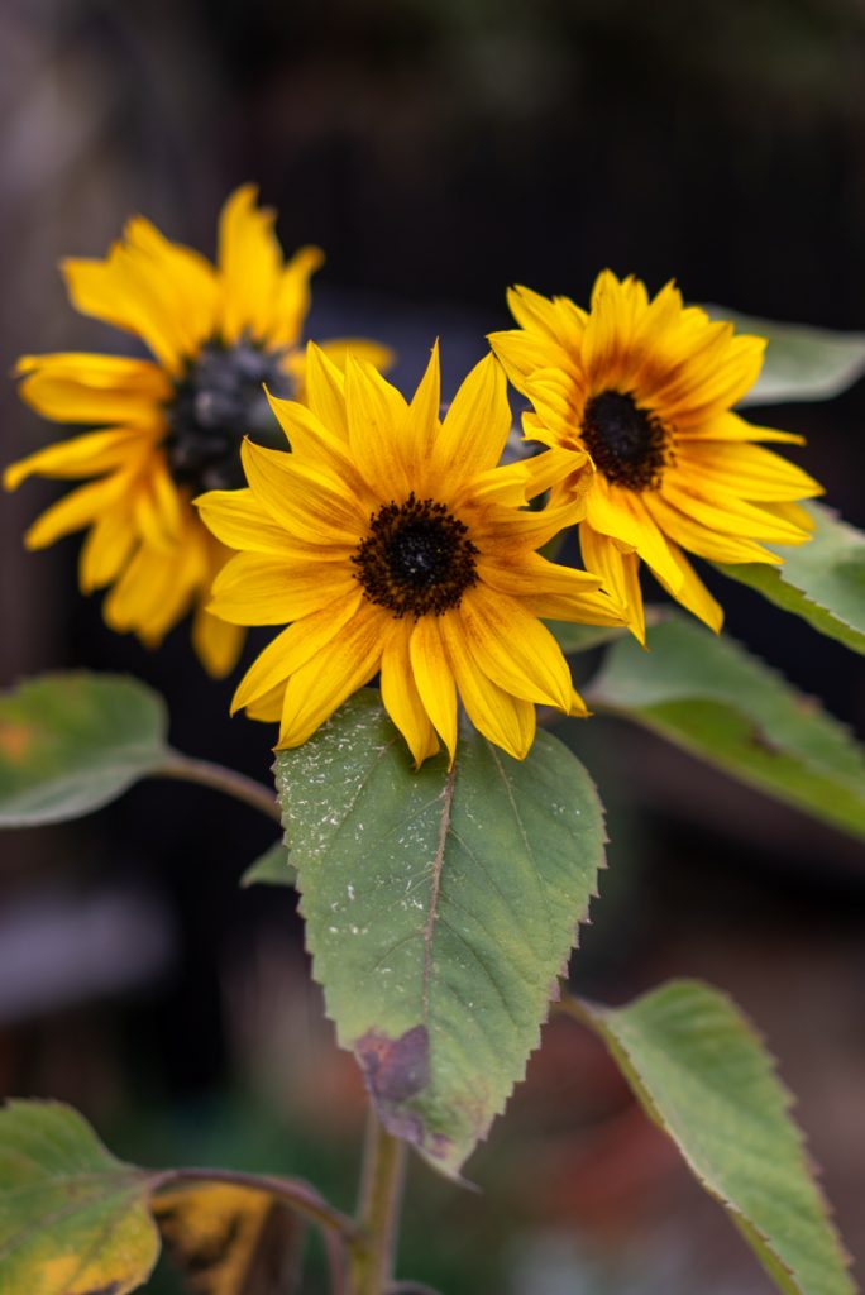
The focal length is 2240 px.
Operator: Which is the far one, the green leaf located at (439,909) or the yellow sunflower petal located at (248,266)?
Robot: yellow sunflower petal
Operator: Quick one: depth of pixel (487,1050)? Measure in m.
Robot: 0.451
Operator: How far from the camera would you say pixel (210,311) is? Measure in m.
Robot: 0.614
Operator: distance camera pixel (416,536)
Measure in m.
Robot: 0.480
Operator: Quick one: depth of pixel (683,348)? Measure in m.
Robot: 0.497
